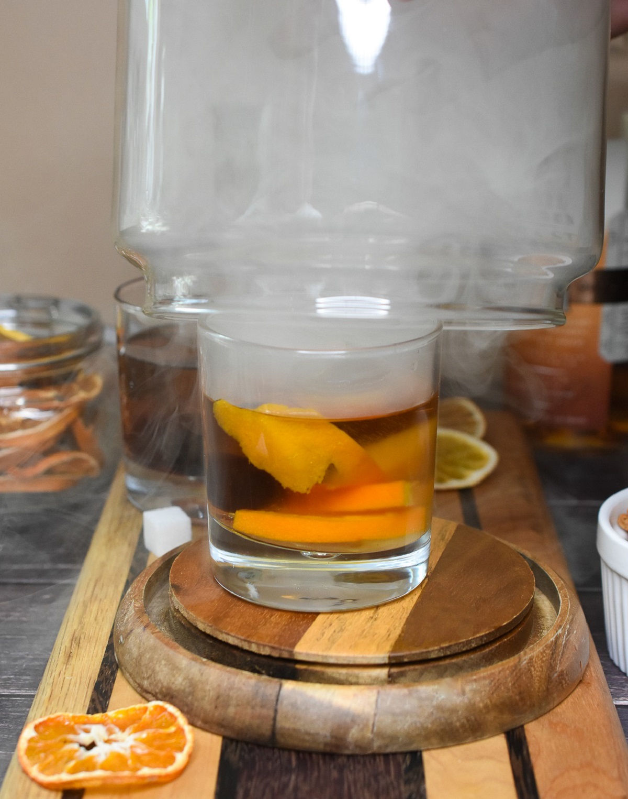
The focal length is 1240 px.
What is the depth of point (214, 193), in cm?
38.8
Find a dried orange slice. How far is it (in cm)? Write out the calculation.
Pixel: (107, 748)
Edges: (18, 756), (191, 740)
Apparent size = sqrt((191 - 18)^2 + (756 - 740)^2) = 174 px
True size ≈ 5.3 cm
Depth = focal length * true size / apparent size = 1240 * 5.3 / 174 = 37.8 cm
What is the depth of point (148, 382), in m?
0.546
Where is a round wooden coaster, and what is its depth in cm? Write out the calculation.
Pixel: (344, 688)
Edges: (124, 672), (577, 681)
Apparent size = sqrt((577 - 124)^2 + (681 - 672)^2) = 453 px
True size ≈ 14.2 cm
Depth = focal length * true size / apparent size = 1240 * 14.2 / 453 = 38.9 cm
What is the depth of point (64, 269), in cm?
68.2
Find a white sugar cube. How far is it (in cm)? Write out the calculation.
Pixel: (166, 529)
Edges: (144, 544), (188, 515)
Apparent size = sqrt((188 - 144)^2 + (544 - 515)^2) = 53 px
True size ≈ 2.2 cm
Depth = focal length * true size / apparent size = 1240 * 2.2 / 53 = 51.5 cm
